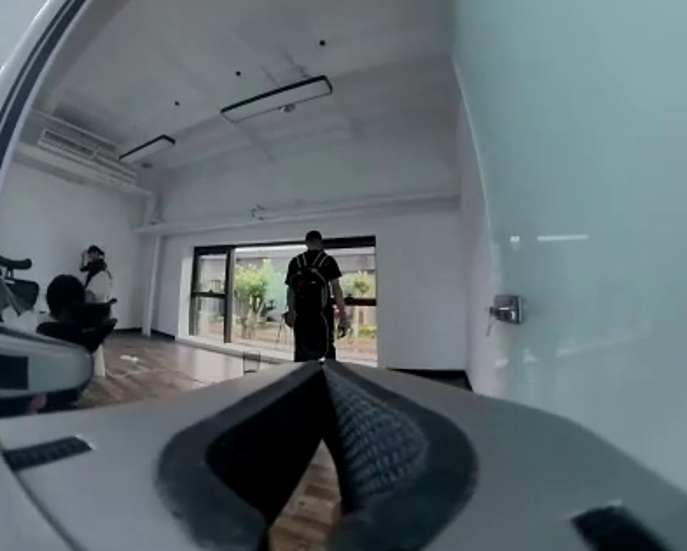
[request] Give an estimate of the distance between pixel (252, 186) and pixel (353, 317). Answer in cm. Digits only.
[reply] 273.4
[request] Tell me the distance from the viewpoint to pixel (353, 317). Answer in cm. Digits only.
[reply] 394.1
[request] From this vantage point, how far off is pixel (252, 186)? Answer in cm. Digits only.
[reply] 413.2
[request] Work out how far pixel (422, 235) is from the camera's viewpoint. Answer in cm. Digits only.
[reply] 344.3
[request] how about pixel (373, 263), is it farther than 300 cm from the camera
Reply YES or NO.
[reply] YES
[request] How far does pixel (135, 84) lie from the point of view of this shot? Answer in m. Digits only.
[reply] 2.289
